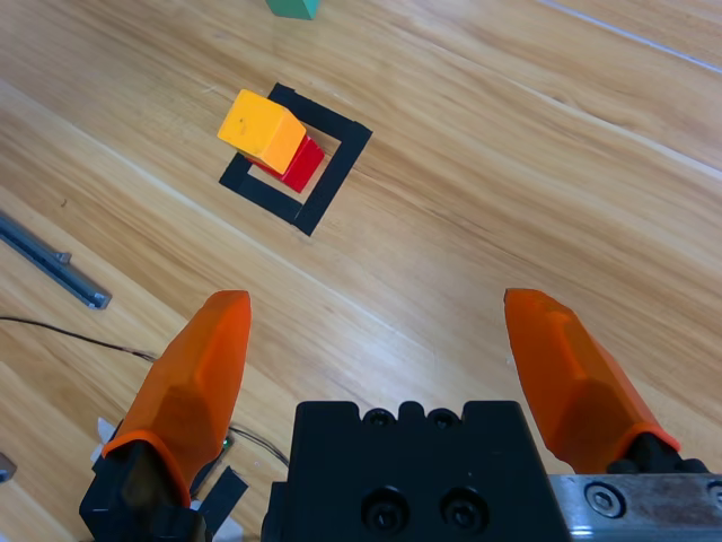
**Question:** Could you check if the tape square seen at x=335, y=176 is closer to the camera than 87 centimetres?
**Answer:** Yes.

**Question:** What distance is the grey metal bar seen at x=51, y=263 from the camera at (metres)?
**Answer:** 0.410 metres.

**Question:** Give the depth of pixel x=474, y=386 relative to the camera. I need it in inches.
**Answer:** 13.2 inches.

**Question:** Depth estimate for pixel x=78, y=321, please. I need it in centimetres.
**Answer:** 41.5 centimetres.

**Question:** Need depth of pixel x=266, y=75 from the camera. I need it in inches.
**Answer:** 15.5 inches.

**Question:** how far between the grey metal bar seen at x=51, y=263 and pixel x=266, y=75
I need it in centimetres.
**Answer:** 26.6 centimetres.

